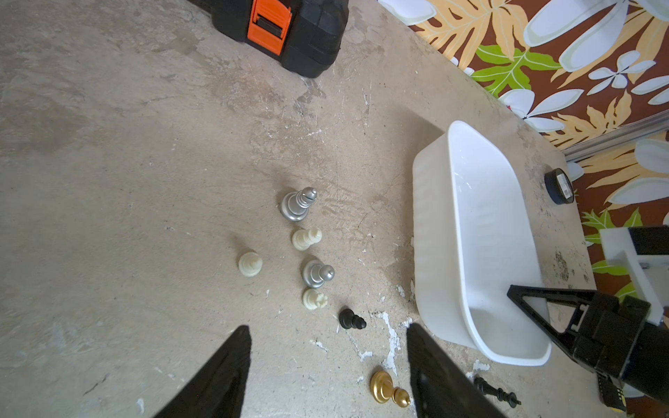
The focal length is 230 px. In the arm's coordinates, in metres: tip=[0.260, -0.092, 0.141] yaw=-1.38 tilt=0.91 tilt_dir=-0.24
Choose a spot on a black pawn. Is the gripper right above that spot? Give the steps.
Black pawn: at (349, 319)
Spot straight below the gripper: (260, 314)
Gap right in the picture ≈ 0.083 m
Gap up in the picture ≈ -0.008 m
Picture right, in the arm's axes = (cos(yaw), sin(yaw)) = (cos(-1.38), sin(-1.38)) = (0.190, -0.982)
Picture up, in the arm's axes = (-sin(yaw), cos(yaw)) = (0.982, 0.190)
Move = gap right × picture right + gap up × picture up = 0.083 × (0.190, -0.982) + (-0.008) × (0.982, 0.190) = (0.008, -0.083) m
New position = tip + move = (0.260, -0.092) + (0.008, -0.083) = (0.268, -0.175) m
Distance to move = √(0.008² + (-0.083)²) = 0.083 m
Lined up (within 0.02 m)? 0.083 ≥ 0.02, so no
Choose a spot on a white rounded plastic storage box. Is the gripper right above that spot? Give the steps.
White rounded plastic storage box: at (475, 251)
Spot straight below the gripper: (260, 314)
Gap right in the picture ≈ 0.292 m
Gap up in the picture ≈ 0.067 m
Picture right, in the arm's axes = (cos(yaw), sin(yaw)) = (cos(-1.38), sin(-1.38)) = (0.190, -0.982)
Picture up, in the arm's axes = (-sin(yaw), cos(yaw)) = (0.982, 0.190)
Move = gap right × picture right + gap up × picture up = 0.292 × (0.190, -0.982) + 0.067 × (0.982, 0.190) = (0.121, -0.274) m
New position = tip + move = (0.260, -0.092) + (0.121, -0.274) = (0.381, -0.366) m
Distance to move = √(0.121² + (-0.274)²) = 0.300 m
Lined up (within 0.02 m)? 0.300 ≥ 0.02, so no
